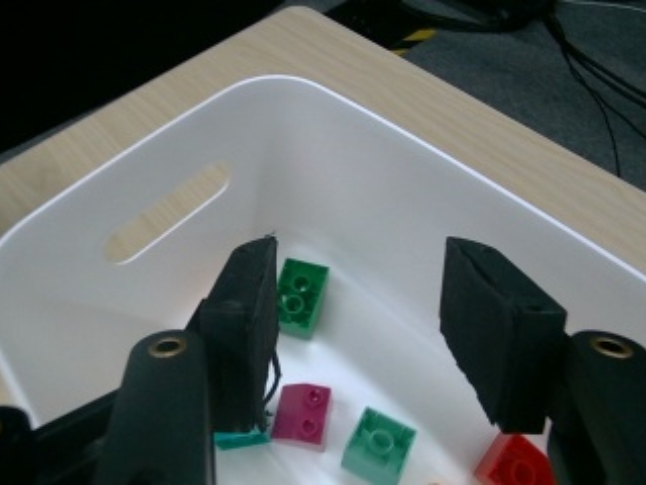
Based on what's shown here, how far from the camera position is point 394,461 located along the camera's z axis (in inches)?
9.51

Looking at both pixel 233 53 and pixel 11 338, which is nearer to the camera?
pixel 11 338

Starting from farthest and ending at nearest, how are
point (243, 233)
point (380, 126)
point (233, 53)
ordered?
1. point (233, 53)
2. point (243, 233)
3. point (380, 126)

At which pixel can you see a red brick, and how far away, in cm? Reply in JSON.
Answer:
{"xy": [513, 459], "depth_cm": 23.7}

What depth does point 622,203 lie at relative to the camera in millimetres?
360

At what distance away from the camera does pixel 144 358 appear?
0.065 meters

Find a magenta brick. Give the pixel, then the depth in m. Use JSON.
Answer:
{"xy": [303, 413], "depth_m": 0.247}

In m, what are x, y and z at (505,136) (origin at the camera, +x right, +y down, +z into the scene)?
(0.169, -0.098, 0.404)

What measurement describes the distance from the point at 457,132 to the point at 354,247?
183 mm

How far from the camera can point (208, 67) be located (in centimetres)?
47.5

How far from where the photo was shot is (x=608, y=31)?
151.4 centimetres

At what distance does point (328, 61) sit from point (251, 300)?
448mm

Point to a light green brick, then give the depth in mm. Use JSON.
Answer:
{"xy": [380, 443], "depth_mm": 247}

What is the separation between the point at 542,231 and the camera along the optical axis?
0.180 m

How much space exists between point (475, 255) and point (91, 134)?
0.438 meters

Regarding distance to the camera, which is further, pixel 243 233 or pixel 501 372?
pixel 243 233

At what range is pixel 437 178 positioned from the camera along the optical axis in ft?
0.671

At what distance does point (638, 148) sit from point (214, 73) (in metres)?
1.264

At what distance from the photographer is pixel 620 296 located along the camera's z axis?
6.69 inches

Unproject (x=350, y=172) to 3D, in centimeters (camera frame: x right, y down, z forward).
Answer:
(1.6, -4.0, 25.0)
